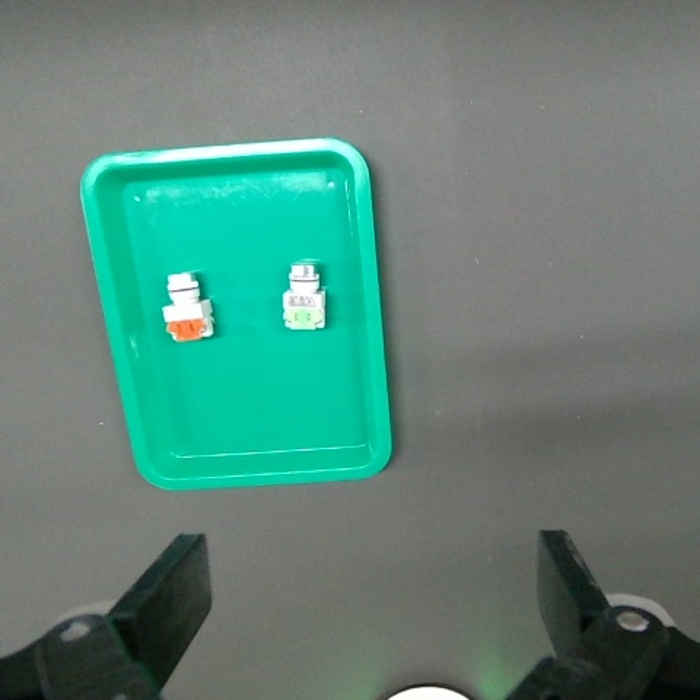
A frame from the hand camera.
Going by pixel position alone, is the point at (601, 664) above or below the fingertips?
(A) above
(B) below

B

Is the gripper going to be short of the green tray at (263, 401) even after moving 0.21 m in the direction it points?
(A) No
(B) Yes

B

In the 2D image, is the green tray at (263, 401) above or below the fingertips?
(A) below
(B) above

B

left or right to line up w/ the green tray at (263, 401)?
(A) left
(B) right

A

